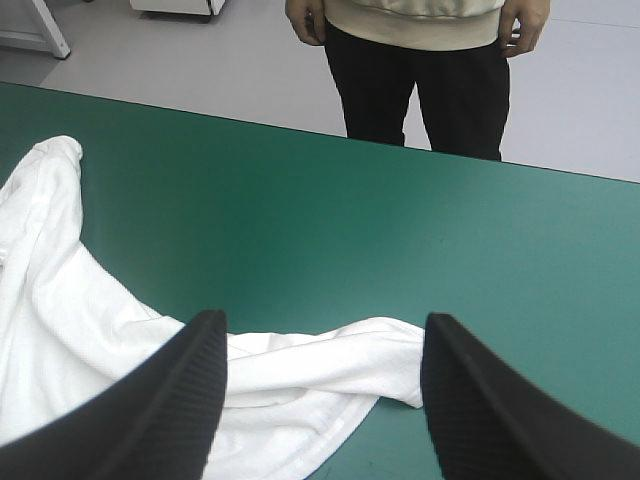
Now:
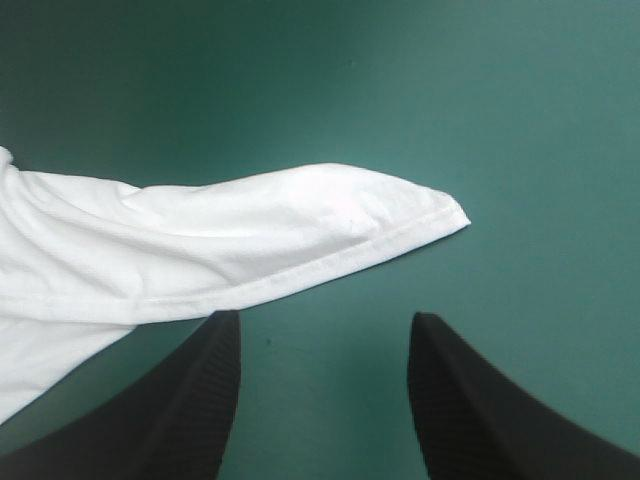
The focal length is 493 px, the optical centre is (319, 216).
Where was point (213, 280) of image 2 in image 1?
[329, 399]
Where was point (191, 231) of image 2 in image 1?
[312, 356]
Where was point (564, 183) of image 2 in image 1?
[620, 361]
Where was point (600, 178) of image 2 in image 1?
out of view
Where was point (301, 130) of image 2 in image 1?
[404, 289]
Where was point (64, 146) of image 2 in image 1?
[217, 276]
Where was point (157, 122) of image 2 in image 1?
[291, 268]
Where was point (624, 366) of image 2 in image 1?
out of view
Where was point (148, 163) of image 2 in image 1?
[282, 297]
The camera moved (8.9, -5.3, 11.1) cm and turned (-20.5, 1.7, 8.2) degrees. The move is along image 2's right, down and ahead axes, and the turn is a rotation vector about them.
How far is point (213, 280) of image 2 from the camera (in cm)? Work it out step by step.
In image 1: (329, 399)
Lens distortion: small
Without the rotation = (329, 399) rotated by (20.5, -1.7, -8.2) degrees = (326, 213)
Parallax in x = 326 - 213 = 113 px
Pixels from centre = 326 - 319 = 7 px
Depth = (focal length × move right - pixels from centre × move ahead) / parallax = (493 × 8.9 - 7 × 11.1) / 113 = (4387.7 - 77.7) / 113 = 4310 / 113 = 38.1 cm
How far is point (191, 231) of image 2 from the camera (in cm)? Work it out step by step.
In image 1: (312, 356)
Lens distortion: small
Without the rotation = (312, 356) rotated by (20.5, -1.7, -8.2) degrees = (305, 177)
Parallax in x = 305 - 191 = 114 px
Pixels from centre = 305 - 319 = -14 px
Depth = (focal length × move right - pixels from centre × move ahead) / parallax = (493 × 8.9 - (-14) × 11.1) / 114 = (4387.7 - (-155.4)) / 114 = 4543.1 / 114 = 39.9 cm
